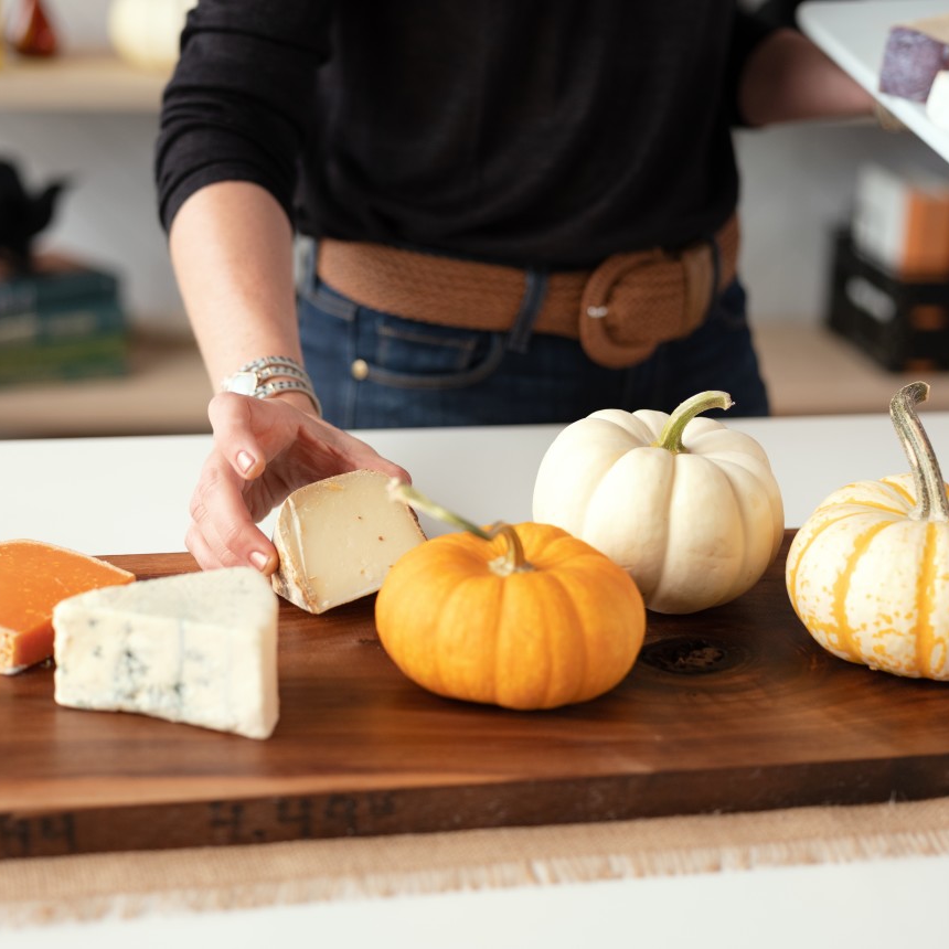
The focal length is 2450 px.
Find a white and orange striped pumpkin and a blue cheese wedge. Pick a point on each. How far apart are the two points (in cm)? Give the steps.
White and orange striped pumpkin: pixel (934, 573), depth ≈ 95.8 cm
Blue cheese wedge: pixel (174, 650), depth ≈ 92.2 cm
Offset in the image plane ≈ 29.4 cm
Depth offset = 95.8 − 92.2 = 3.6 cm
Total distance = √(offset in the image plane² + depth offset²) = √(29.4² + 3.6²) = 29.6 cm
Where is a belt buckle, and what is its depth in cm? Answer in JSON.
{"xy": [616, 315], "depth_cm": 139.4}
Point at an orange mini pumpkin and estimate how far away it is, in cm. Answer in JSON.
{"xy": [510, 616], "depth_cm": 92.8}
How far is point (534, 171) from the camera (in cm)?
137.0
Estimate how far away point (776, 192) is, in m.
2.556
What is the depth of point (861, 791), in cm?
92.9
